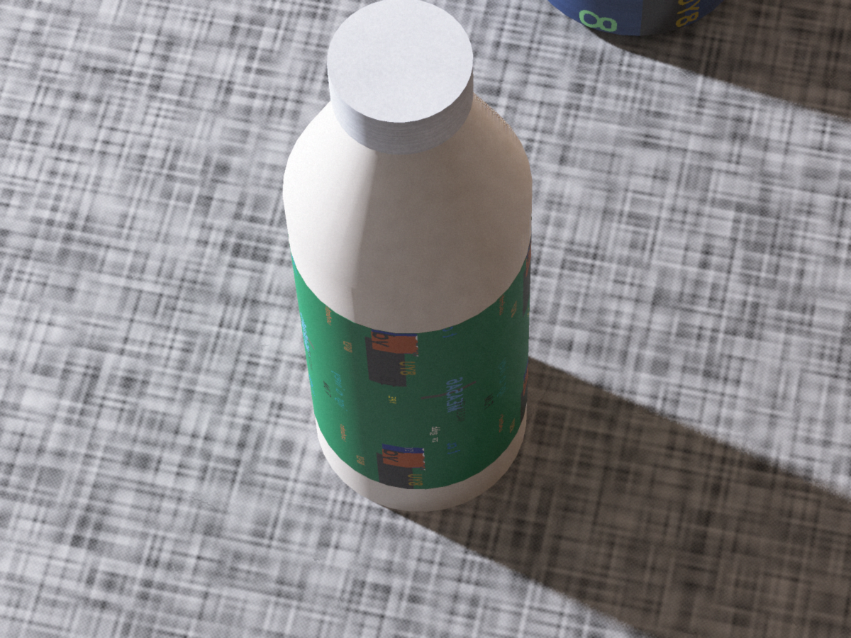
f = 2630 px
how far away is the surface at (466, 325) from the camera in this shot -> Looks like 59.4 cm.
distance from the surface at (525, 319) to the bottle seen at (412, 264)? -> My estimate is 6.6 cm.
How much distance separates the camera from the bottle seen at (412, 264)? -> 56.9 cm, roughly.
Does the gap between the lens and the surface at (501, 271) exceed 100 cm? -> No
